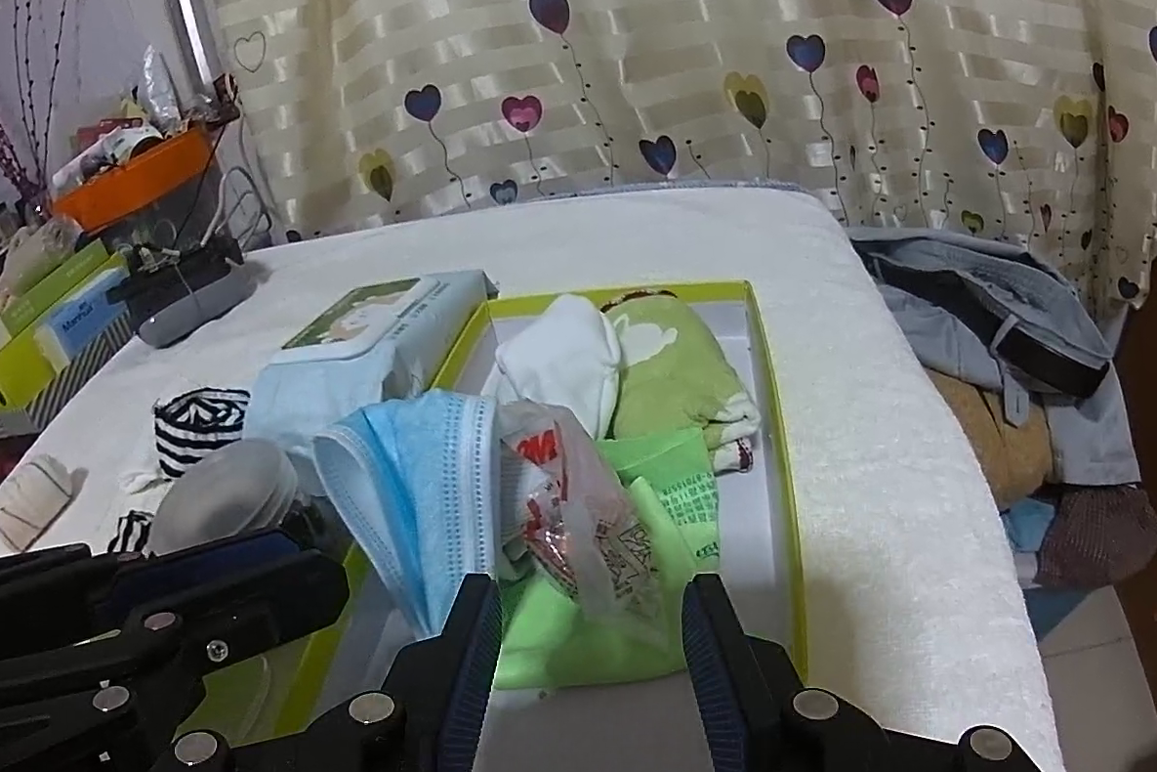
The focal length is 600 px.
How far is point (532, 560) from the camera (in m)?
0.20
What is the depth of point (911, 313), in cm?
56.2
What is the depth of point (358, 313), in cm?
28.3
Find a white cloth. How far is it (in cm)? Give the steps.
Pixel: (559, 361)
Opposite edges: (511, 338), (617, 378)
Size in pixels = √((617 − 511)² + (378 − 338)²) = 113 px
Real size ≈ 4.8 cm
Depth = focal length × real size ÷ size in pixels = 600 × 4.8 ÷ 113 = 25.5 cm
